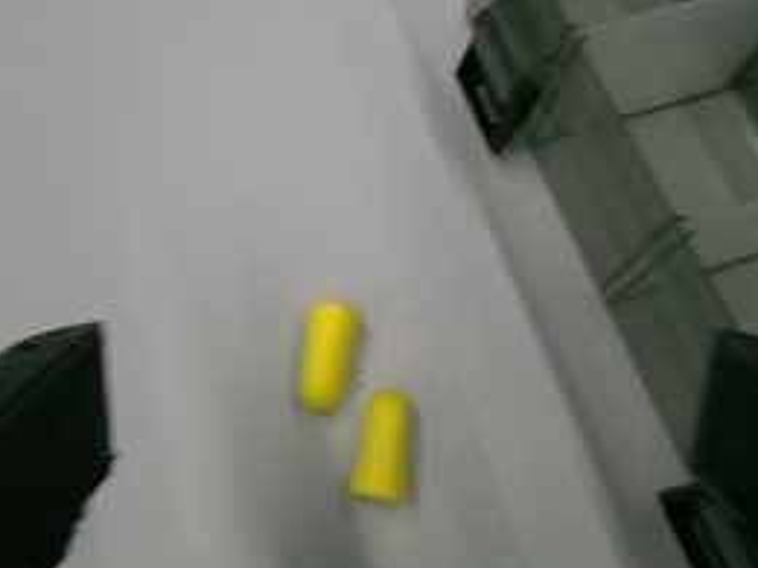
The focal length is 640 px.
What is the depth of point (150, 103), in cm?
18.3
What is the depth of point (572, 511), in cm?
14.2
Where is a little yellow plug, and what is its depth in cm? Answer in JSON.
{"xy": [383, 458], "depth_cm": 13.6}
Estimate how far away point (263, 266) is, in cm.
16.4
